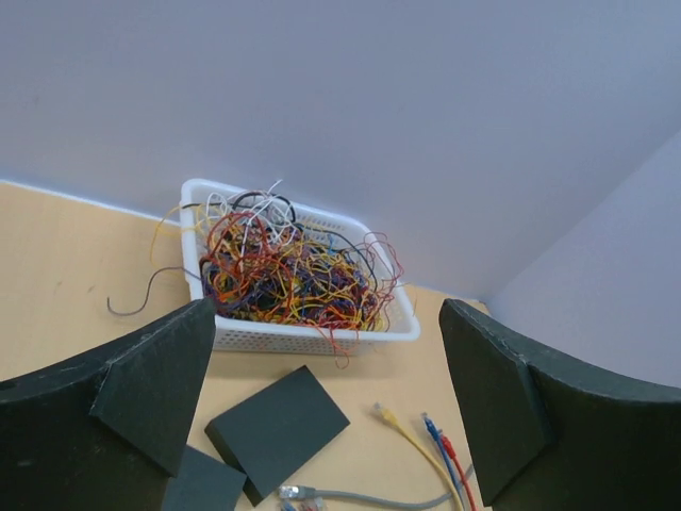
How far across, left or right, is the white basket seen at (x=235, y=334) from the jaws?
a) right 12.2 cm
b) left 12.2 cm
b)

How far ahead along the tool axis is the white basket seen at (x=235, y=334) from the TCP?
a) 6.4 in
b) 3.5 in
a)

